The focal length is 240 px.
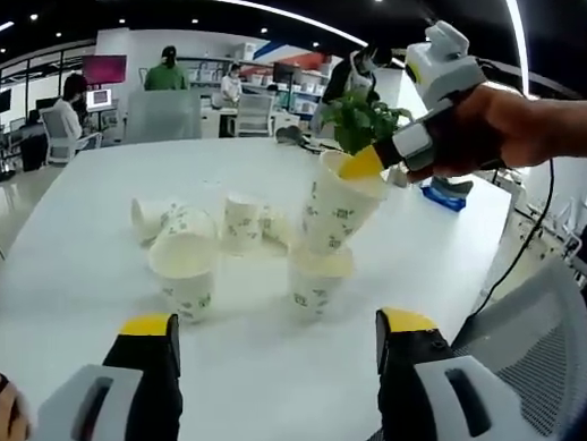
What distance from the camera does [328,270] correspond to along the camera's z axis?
0.235 meters

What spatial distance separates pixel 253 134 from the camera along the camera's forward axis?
2877mm

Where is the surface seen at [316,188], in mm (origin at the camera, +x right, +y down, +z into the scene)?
(21, -29, 215)

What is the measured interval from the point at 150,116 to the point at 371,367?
140.9cm

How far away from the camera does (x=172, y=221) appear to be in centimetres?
31.3

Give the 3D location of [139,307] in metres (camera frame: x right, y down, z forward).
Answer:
(-0.184, 0.110, 0.234)

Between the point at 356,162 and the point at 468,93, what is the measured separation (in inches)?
5.35

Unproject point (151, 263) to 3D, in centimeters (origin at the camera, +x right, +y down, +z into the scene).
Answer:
(-13.9, 4.5, 20.4)

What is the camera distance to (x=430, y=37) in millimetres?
145

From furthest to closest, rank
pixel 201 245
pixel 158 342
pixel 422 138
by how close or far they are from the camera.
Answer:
pixel 201 245
pixel 422 138
pixel 158 342

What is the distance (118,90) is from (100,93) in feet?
6.102

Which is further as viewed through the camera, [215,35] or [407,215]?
[215,35]

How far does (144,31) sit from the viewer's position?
104.54 inches

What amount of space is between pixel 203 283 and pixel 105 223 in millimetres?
312

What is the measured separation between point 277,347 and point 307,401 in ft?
0.236

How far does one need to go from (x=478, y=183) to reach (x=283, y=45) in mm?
5440

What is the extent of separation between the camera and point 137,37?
2.649m

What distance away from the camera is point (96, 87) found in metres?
1.665

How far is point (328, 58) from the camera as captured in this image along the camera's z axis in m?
5.137

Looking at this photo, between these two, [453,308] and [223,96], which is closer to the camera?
[453,308]

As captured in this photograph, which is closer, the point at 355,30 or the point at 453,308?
the point at 453,308

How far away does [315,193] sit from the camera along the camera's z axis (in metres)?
0.217

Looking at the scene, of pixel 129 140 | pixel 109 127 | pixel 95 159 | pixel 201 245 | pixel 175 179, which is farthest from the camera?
pixel 109 127
